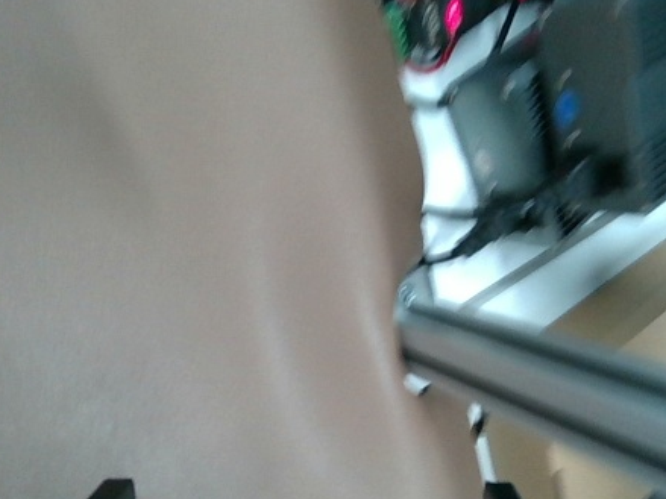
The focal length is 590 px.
How far does the camera sit from the point at column 267, row 137, in mm? 314 millimeters
Which one is closer to the lens, the point at column 606, row 410 or the point at column 298, row 138, in this image? the point at column 606, row 410
Compare the point at column 217, row 390 with the point at column 125, row 59: which one is closer to the camera? the point at column 125, row 59
Can you measure the point at column 88, row 414 to the point at column 217, row 390, in mm? 66 millimeters
Quick one: depth of the point at column 88, row 414, in mm? 284 millimeters
